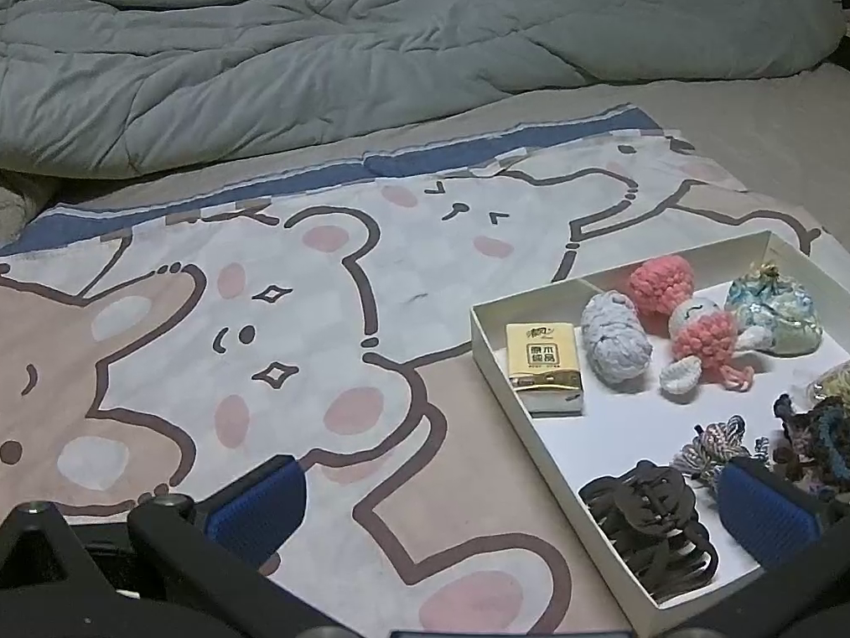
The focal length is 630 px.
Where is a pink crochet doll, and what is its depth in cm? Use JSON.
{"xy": [706, 341], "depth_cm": 46.4}
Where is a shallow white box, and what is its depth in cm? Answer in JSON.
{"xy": [622, 428], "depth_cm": 44.9}
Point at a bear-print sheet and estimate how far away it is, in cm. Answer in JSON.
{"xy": [95, 376], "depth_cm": 45.5}
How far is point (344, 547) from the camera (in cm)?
36.2
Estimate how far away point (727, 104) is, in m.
0.987
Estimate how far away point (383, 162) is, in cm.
75.3
